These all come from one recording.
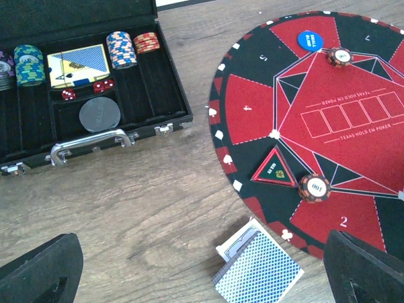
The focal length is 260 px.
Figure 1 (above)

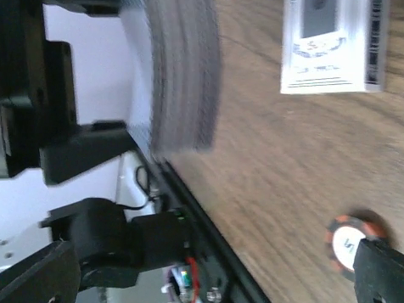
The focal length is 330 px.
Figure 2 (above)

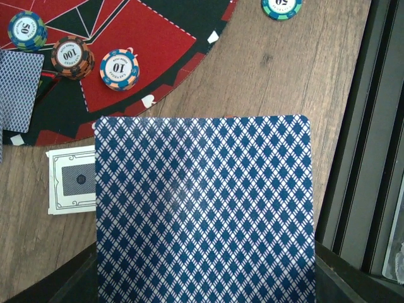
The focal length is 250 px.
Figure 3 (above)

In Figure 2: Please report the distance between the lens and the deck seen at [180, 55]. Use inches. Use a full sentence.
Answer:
Judging by eye, the deck seen at [180, 55] is 4.1in from the camera.
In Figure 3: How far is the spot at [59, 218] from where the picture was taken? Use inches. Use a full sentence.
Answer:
The camera depth at the spot at [59, 218] is 10.2in.
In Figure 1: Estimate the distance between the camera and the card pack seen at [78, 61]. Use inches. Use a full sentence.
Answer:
The card pack seen at [78, 61] is at a depth of 16.8in.
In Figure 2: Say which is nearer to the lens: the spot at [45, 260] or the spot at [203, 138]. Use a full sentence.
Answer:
The nearer to the camera, of the spot at [45, 260] and the spot at [203, 138], is the spot at [45, 260].
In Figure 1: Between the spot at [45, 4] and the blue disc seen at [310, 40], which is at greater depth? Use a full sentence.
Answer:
Between the blue disc seen at [310, 40] and the spot at [45, 4], the one that lies farther from the camera is the blue disc seen at [310, 40].
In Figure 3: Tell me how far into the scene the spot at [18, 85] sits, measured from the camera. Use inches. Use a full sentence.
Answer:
The picture puts the spot at [18, 85] at a depth of 10.3in.
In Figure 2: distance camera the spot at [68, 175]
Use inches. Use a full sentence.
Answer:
The estimated depth of the spot at [68, 175] from the camera is 6.3in.
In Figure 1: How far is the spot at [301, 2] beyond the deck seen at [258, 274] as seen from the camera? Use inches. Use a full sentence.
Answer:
Along the optical axis, the spot at [301, 2] lies beyond the deck seen at [258, 274] by 9.5in.
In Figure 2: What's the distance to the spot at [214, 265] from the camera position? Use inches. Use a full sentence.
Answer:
In camera coordinates, the spot at [214, 265] has a depth of 13.5in.
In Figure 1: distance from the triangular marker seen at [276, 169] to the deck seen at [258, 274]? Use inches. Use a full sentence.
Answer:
The direct distance between the triangular marker seen at [276, 169] and the deck seen at [258, 274] works out to 6.0in.
